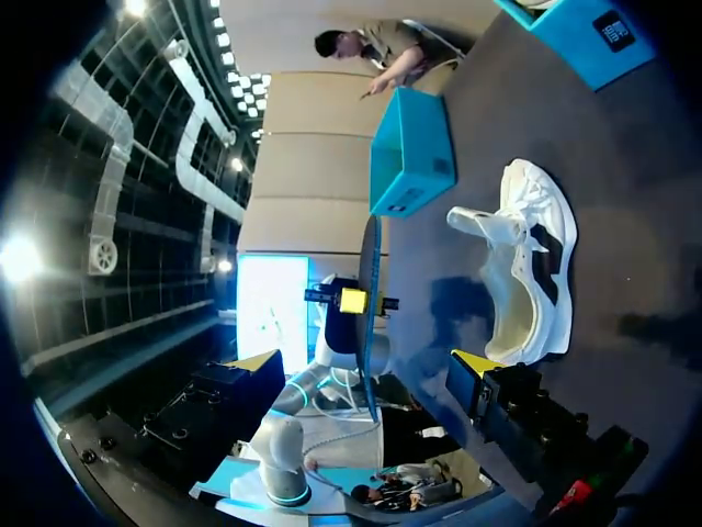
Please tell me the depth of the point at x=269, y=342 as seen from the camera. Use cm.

182.7 centimeters

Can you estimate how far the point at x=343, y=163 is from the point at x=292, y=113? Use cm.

89.5 centimeters

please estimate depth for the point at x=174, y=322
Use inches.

163.2 inches

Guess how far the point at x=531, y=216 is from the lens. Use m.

0.228 meters

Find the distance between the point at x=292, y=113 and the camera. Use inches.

83.2 inches

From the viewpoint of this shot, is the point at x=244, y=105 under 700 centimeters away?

yes

